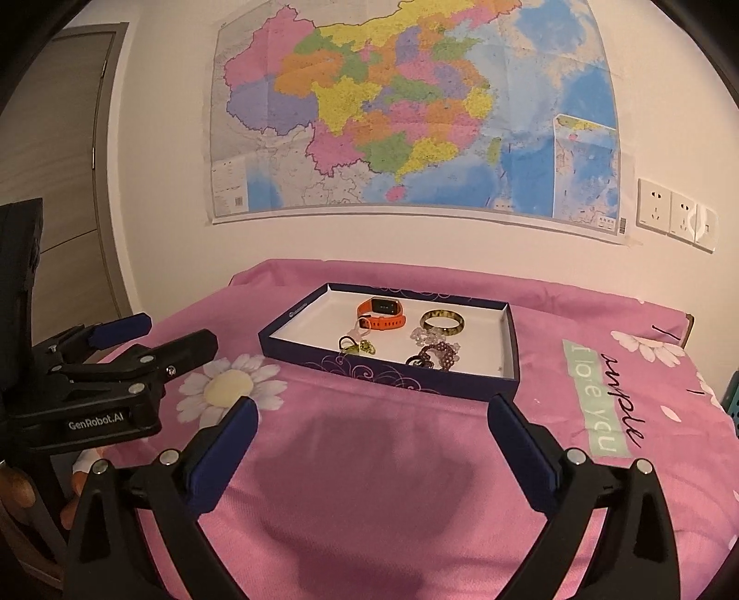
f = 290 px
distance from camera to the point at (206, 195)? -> 24.5 in
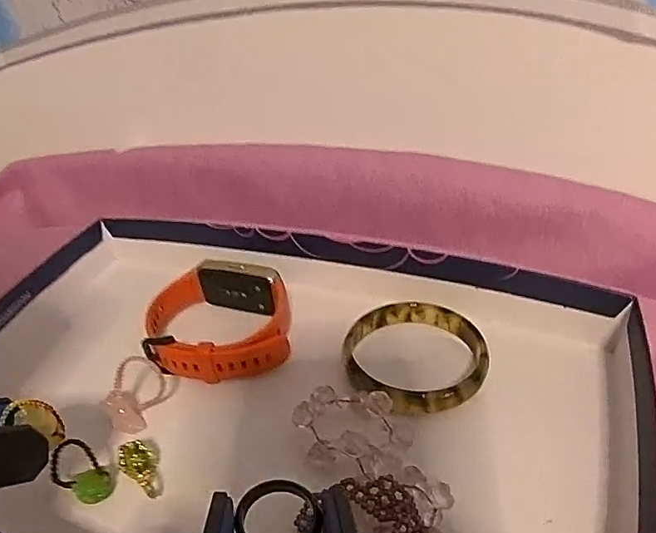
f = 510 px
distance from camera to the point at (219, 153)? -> 13.6 in
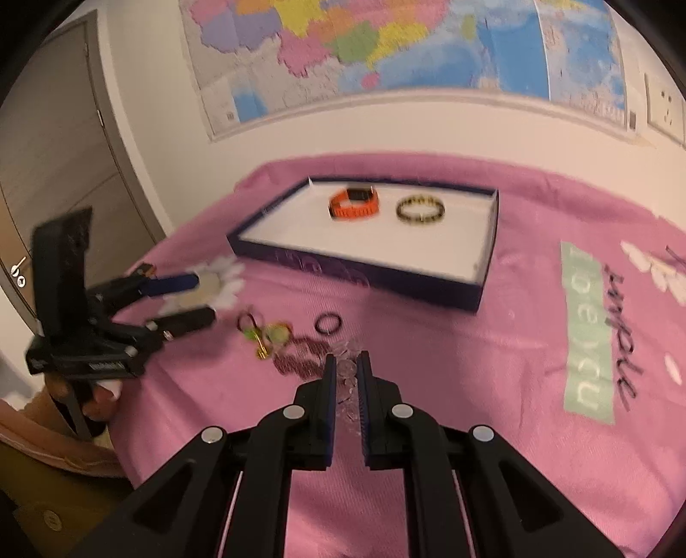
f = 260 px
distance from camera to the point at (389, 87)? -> 12.4 in
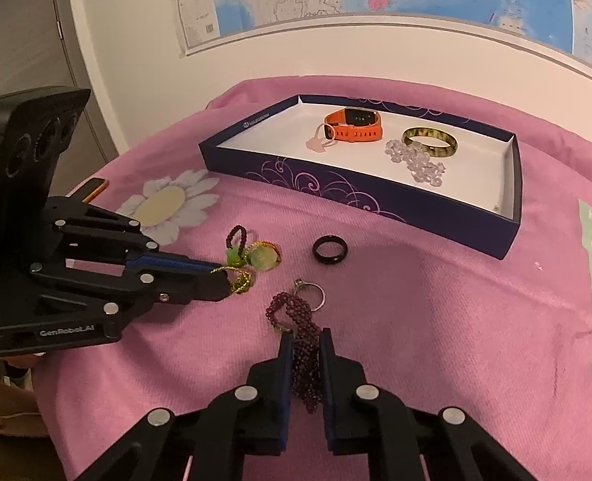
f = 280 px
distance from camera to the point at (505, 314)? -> 4.8 in
